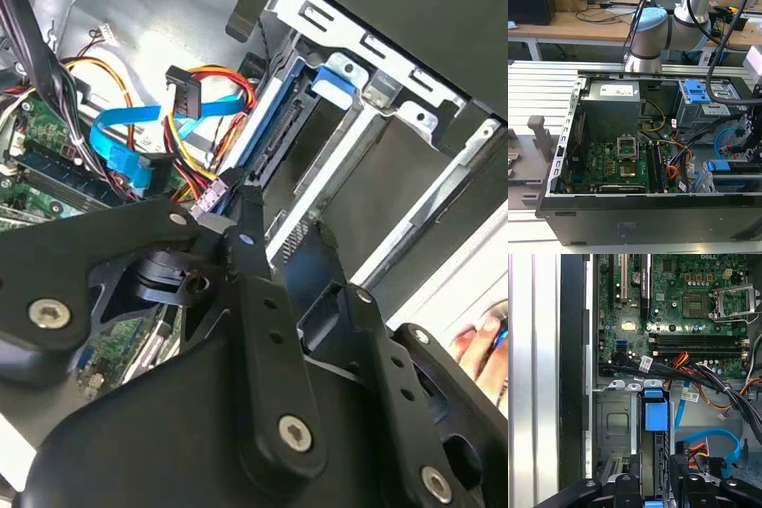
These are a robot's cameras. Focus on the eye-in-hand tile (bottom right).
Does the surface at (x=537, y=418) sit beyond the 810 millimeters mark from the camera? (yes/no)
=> No.
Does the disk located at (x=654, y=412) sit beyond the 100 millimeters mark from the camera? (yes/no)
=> Yes.
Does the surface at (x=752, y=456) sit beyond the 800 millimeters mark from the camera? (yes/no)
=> No.
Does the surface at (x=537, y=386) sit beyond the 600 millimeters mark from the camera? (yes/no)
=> No.
